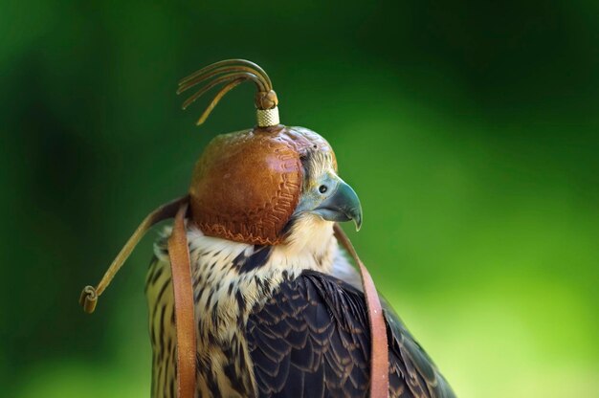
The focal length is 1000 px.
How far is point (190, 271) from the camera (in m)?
0.389
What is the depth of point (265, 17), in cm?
53.1
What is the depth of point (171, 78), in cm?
52.1
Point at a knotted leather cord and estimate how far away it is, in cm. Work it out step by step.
Pixel: (126, 252)
Opposite edges: (81, 305), (186, 195)
Span in pixels = √((186 - 81)² + (305 - 195)²) = 152 px
True span ≈ 6.1 cm
Distance from the camera = focal length · true span / span in pixels = 1000 · 6.1 / 152 = 40.1 cm
